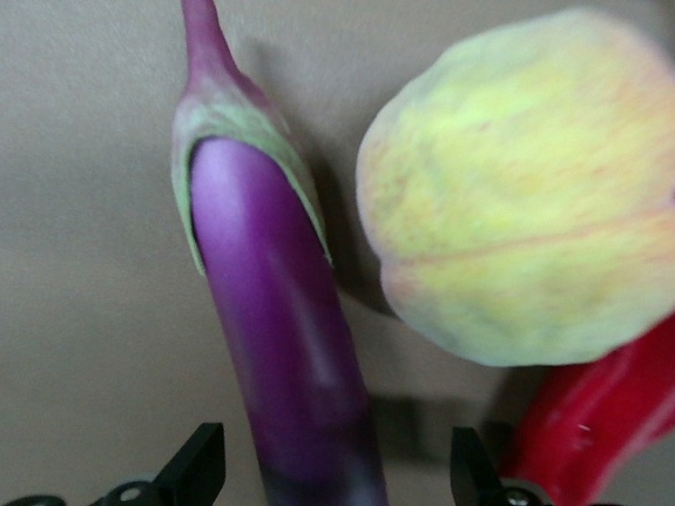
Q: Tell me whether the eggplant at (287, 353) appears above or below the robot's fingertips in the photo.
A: above
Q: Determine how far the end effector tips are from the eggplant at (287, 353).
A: 6.8 cm
